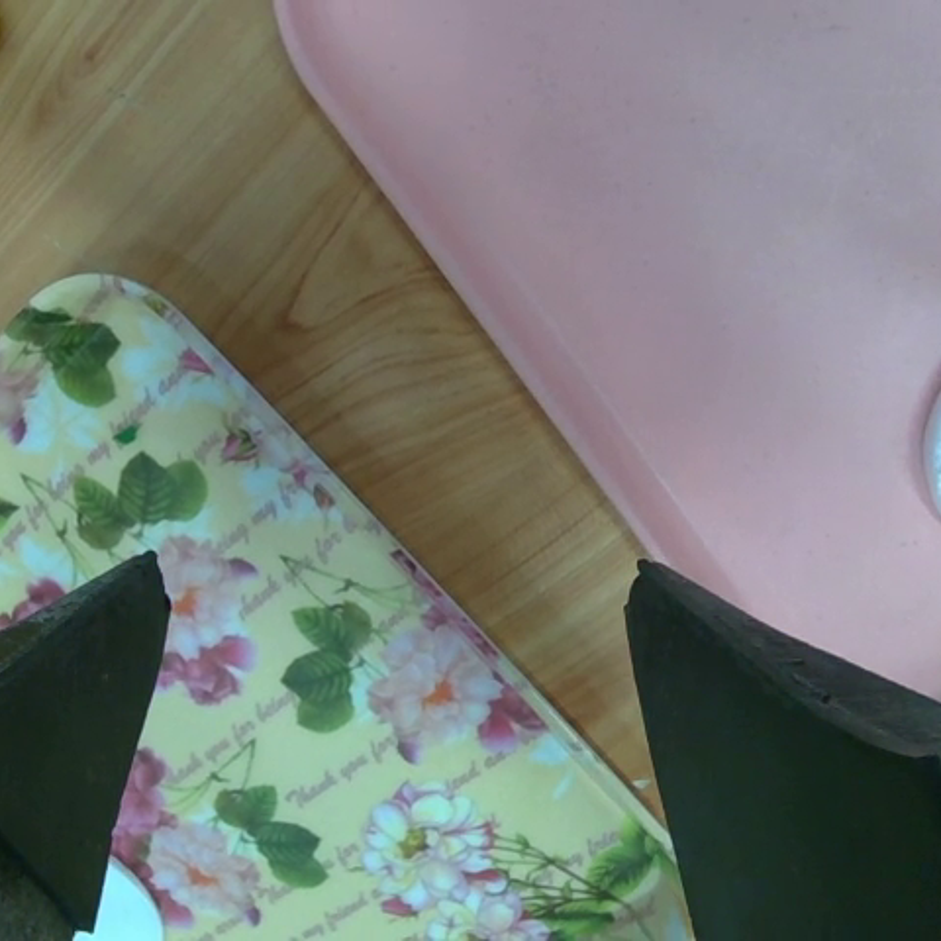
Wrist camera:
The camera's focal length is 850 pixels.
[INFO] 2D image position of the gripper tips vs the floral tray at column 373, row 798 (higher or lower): higher
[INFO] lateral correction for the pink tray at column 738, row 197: right
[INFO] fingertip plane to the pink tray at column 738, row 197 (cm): 6.2
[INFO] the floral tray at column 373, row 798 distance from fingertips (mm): 93
